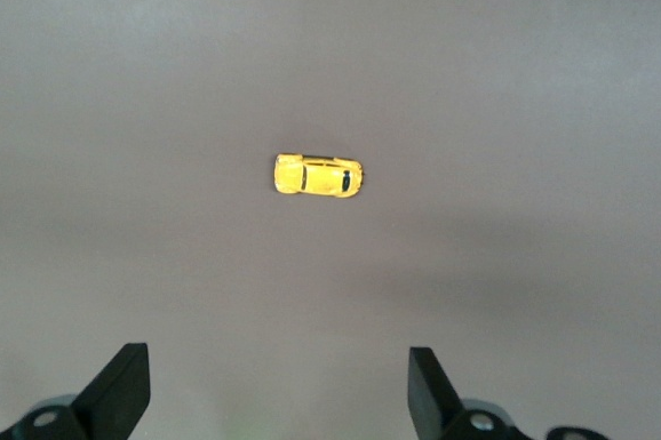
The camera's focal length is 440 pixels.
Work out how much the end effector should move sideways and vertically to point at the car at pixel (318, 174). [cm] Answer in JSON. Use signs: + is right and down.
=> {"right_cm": 2.2, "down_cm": -4.2}
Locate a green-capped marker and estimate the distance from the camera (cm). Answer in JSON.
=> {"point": null, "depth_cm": null}
